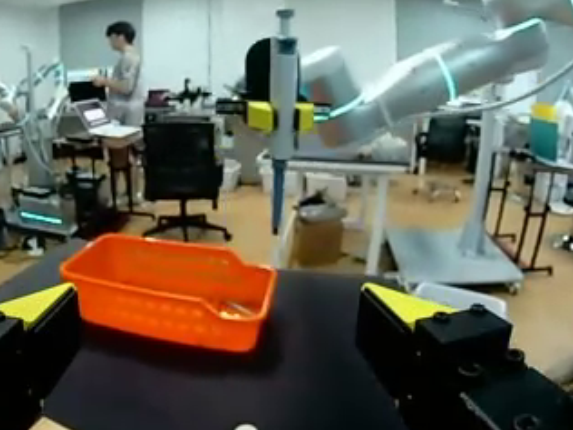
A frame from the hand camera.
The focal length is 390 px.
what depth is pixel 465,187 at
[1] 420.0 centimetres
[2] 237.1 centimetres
[1]
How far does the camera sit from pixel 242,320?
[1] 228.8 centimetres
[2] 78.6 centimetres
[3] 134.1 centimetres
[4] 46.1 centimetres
[4]
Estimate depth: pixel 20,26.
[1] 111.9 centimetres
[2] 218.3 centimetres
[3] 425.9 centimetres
[3]
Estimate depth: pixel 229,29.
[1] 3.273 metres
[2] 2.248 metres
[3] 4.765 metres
[3]
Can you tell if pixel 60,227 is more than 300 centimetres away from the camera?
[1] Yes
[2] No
[2]
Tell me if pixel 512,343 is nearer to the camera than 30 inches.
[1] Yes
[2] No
[2]
